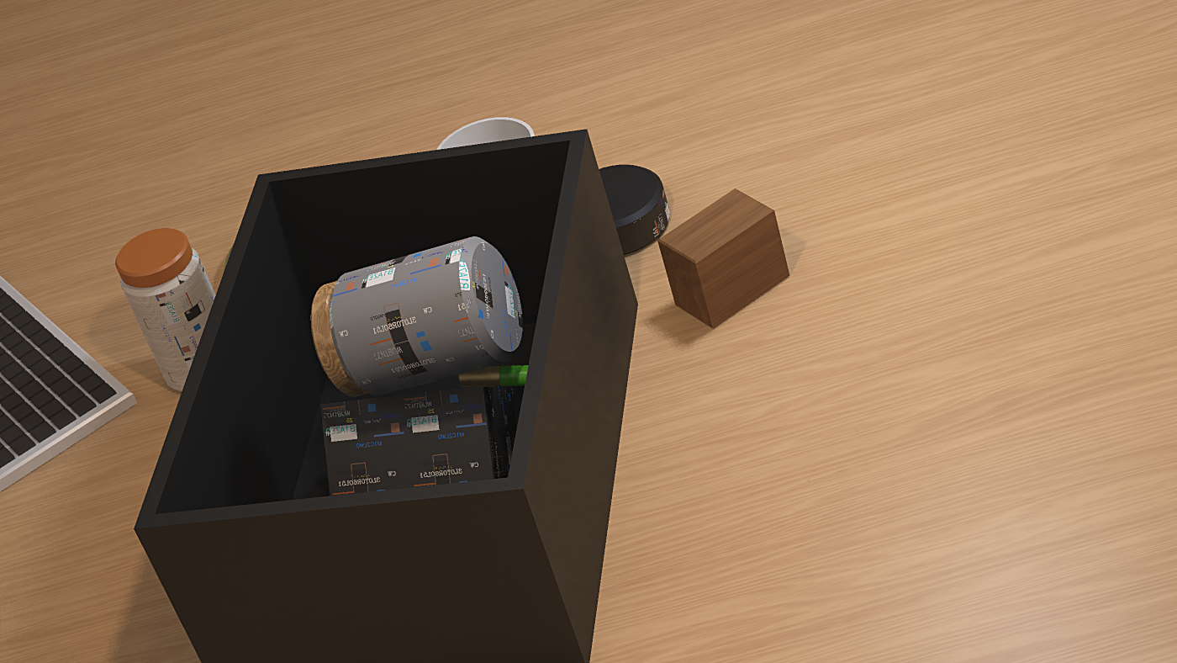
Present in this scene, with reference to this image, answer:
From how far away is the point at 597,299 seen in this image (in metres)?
1.690

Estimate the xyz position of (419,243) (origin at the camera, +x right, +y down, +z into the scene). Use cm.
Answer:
(-13.0, -6.8, 179.4)

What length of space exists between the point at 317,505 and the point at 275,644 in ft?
0.442

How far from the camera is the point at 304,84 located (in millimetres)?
2203

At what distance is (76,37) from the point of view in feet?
7.817

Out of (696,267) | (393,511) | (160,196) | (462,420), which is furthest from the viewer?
(160,196)

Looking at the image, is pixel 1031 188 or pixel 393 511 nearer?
pixel 393 511

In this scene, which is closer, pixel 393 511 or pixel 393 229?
pixel 393 511

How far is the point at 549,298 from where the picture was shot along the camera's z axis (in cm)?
157.6

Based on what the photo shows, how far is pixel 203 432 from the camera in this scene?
159.3 centimetres

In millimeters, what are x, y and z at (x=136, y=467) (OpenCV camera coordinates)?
(-352, 106, 1819)

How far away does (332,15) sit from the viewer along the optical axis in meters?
2.291

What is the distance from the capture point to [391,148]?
6.831 ft

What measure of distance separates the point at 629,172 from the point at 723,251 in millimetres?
181

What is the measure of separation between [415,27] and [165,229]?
1.580 feet

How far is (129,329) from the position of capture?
196.4 centimetres

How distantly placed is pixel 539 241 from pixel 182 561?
41.4 centimetres
